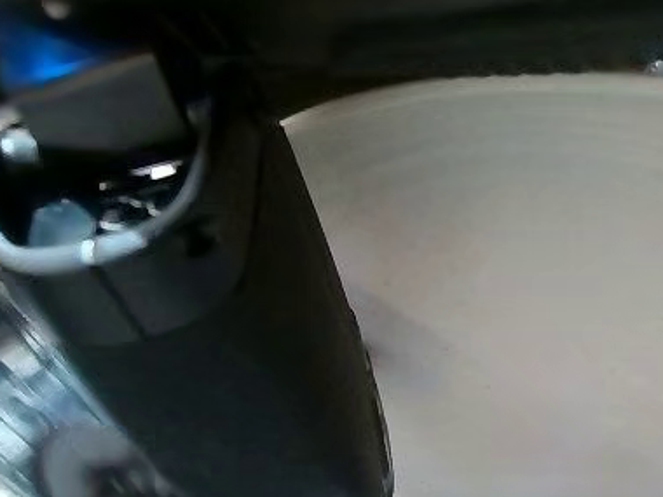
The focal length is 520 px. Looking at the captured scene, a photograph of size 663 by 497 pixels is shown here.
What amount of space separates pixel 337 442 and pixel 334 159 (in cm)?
4.6

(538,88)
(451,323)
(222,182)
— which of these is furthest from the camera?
(451,323)

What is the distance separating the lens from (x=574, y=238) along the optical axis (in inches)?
3.67

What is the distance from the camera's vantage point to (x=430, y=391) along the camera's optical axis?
11.8 cm

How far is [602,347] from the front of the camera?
10.5 centimetres

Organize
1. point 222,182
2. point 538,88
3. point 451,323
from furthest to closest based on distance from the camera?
point 451,323
point 538,88
point 222,182

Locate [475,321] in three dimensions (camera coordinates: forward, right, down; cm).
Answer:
(10.8, 3.0, 1.5)

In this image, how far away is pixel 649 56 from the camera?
67 millimetres

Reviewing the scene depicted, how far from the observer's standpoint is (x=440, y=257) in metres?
0.10

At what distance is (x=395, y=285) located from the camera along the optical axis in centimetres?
10.7

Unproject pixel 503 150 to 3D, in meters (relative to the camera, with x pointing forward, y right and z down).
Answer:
(0.085, 0.027, -0.015)

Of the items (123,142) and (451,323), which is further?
(451,323)

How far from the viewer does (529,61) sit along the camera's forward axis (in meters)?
0.07

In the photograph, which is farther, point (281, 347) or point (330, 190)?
point (330, 190)

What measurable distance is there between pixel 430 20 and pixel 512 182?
38mm

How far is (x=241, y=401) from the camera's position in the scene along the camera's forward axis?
0.206 feet

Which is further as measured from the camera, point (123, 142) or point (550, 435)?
point (550, 435)

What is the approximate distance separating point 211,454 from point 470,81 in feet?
0.20

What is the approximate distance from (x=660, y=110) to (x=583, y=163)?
12mm

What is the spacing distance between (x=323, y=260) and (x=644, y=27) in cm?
4.5

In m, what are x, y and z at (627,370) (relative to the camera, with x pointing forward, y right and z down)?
(0.106, 0.063, 0.026)

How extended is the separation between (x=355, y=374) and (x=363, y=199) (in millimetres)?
35

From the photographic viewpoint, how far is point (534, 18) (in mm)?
60
